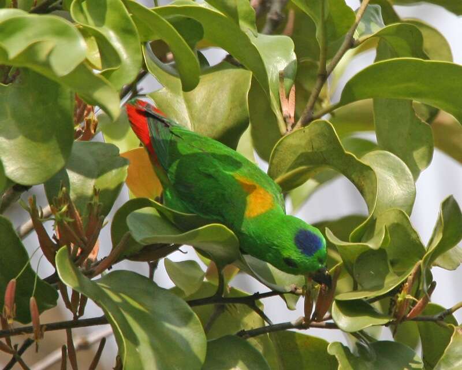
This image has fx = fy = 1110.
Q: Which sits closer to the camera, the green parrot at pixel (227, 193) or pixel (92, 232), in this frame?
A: Pixel (92, 232)
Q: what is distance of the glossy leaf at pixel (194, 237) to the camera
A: 47.5 cm
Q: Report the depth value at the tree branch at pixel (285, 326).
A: 51.0 cm
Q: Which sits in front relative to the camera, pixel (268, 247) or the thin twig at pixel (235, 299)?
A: The thin twig at pixel (235, 299)
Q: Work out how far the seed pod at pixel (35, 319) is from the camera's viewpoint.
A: 47.8 cm
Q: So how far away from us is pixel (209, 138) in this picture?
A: 58.9 cm
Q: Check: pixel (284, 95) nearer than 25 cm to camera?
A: No
